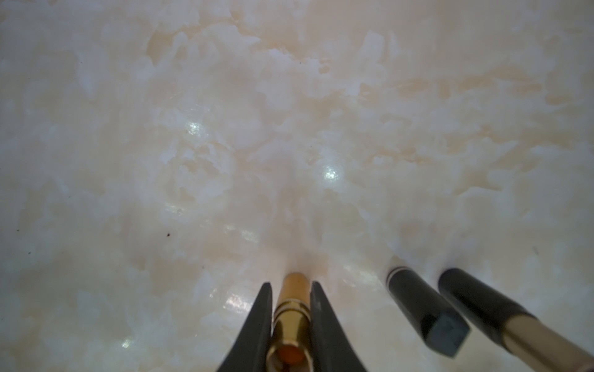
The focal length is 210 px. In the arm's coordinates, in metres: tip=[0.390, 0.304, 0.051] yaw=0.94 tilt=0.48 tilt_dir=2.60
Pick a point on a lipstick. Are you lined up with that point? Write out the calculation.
Lipstick: pixel (291, 315)
Spot straight below the gripper: (291, 297)
Gap right in the picture ≈ 0.000 m
Gap up in the picture ≈ -0.002 m
Picture right, in the arm's axes = (cos(yaw), sin(yaw)) = (cos(0.94), sin(0.94)) = (0.590, 0.808)
Picture up, in the arm's axes = (-sin(yaw), cos(yaw)) = (-0.808, 0.590)
Move = gap right × picture right + gap up × picture up = 0.000 × (0.590, 0.808) + (-0.002) × (-0.808, 0.590) = (0.002, -0.001) m
New position = tip + move = (0.390, 0.304) + (0.002, -0.001) = (0.392, 0.303) m
Length of the move = √(0.002² + (-0.001)²) = 0.002 m
Lined up (within 0.02 m)? 0.002 < 0.02, so yes
